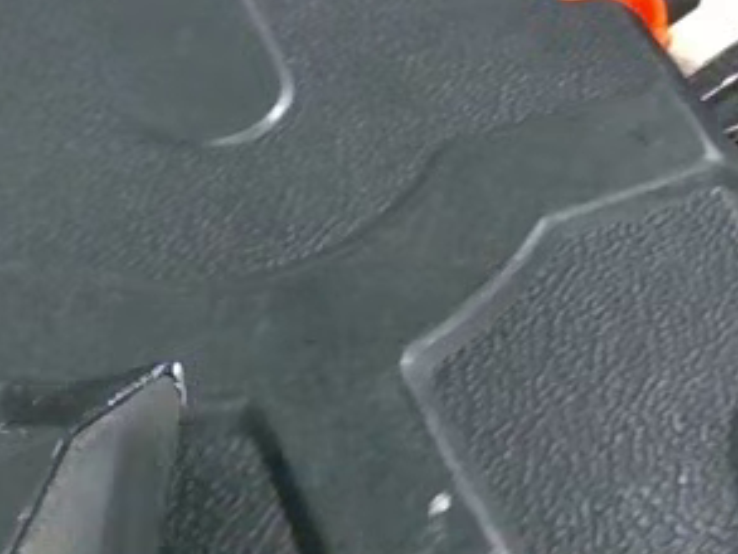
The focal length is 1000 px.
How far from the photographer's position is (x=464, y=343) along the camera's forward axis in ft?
0.361

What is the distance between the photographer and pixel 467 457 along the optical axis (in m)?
0.102

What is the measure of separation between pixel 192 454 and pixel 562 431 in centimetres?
3.8

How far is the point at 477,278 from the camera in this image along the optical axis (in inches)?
4.54

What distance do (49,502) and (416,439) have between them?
42 millimetres

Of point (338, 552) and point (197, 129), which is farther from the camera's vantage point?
point (197, 129)

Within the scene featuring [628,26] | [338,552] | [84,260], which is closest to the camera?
[338,552]

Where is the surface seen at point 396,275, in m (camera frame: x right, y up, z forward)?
(0.003, 0.000, 0.116)

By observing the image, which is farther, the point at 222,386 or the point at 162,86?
the point at 162,86

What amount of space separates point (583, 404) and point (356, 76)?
0.057 metres

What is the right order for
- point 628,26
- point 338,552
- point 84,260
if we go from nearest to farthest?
point 338,552, point 84,260, point 628,26

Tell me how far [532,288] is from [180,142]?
0.049 metres

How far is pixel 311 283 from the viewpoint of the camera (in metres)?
0.116

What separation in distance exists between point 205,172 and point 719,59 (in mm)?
110

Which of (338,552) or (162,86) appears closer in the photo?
(338,552)

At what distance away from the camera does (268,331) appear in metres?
0.112

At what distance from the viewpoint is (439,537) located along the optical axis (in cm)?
9.6

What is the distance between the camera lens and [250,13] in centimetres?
14.4

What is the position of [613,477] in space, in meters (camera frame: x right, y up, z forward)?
(0.025, -0.021, 0.100)

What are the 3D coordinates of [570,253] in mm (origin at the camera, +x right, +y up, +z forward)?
(24, 3, 118)

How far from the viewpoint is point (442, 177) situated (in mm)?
125

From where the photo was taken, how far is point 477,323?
11.1 cm

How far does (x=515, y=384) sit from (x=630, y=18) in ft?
0.215
